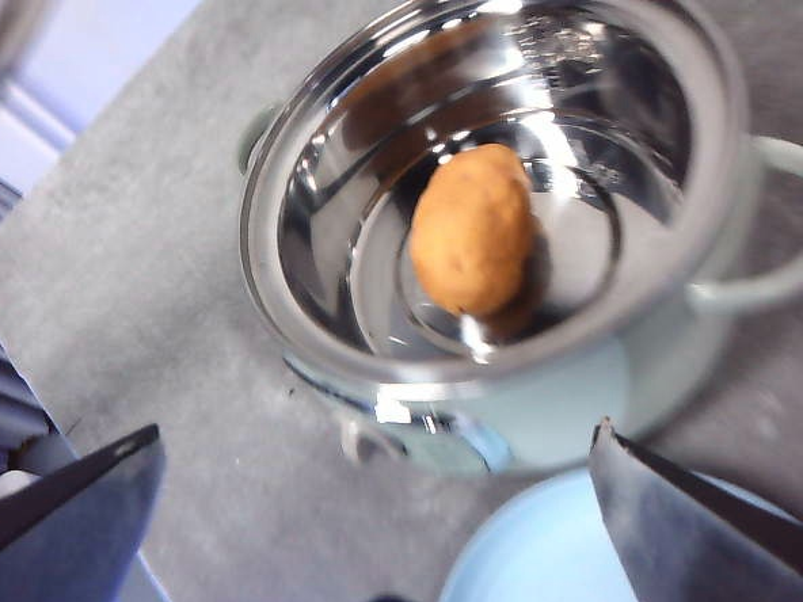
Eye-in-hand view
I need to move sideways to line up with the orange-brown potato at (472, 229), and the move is 1.8 inches to the right.
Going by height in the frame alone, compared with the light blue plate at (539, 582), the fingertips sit higher.
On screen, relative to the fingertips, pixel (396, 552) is lower.
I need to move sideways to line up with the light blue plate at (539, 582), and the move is 3.2 inches to the right.
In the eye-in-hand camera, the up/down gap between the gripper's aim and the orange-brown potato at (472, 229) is 0.2 inches up.
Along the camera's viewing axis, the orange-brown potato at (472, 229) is 12.0 inches out.
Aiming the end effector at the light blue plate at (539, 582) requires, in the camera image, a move down.
